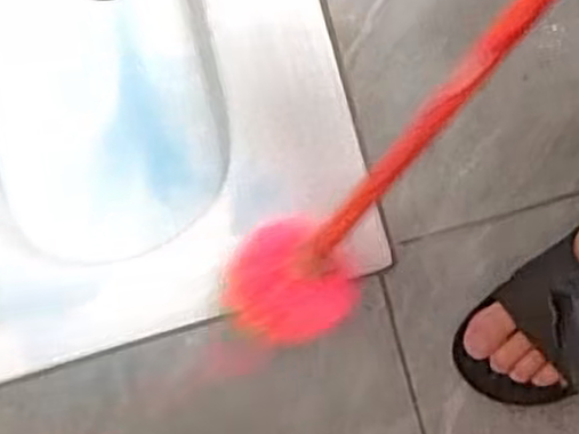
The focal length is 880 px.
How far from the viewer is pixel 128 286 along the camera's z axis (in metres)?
0.729

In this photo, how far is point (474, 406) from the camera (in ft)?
2.191

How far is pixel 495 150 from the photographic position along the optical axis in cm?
69.0

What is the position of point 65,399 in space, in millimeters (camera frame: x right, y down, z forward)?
(-168, 140, 720)

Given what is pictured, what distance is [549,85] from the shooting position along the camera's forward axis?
0.692 meters

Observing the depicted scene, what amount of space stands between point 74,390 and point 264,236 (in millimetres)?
202

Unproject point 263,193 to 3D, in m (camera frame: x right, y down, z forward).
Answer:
(-0.018, -0.019, 0.705)

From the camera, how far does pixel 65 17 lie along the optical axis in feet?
2.902

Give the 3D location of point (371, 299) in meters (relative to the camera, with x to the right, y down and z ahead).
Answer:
(0.066, 0.064, 0.683)

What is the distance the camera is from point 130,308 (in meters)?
0.725

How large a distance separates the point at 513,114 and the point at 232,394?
31.1 cm

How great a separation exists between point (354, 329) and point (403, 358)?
0.145 ft

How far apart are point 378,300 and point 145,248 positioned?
207 mm

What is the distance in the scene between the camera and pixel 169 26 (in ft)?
2.922

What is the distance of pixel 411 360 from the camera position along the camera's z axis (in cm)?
68.0

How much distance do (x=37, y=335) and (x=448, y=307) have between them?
326mm

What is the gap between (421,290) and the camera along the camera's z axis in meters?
0.682

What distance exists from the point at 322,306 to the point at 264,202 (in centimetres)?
10.4
